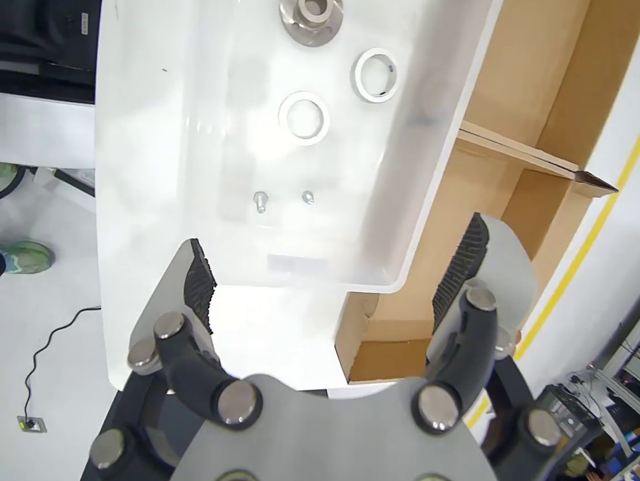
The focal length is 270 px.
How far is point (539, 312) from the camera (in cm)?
172.9
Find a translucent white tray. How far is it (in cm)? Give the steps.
Location: (426, 2)
Endpoints: (184, 102), (461, 117)
Size in the image = sqrt((461 - 184)**2 + (117 - 102)**2) = 277 px
True size ~ 23.9 cm
Depth = focal length * true size / size in the image = 270 * 23.9 / 277 = 23.3 cm
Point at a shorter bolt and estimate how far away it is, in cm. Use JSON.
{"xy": [258, 197], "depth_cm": 28.3}
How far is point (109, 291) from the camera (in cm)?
28.0
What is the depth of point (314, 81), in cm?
25.7
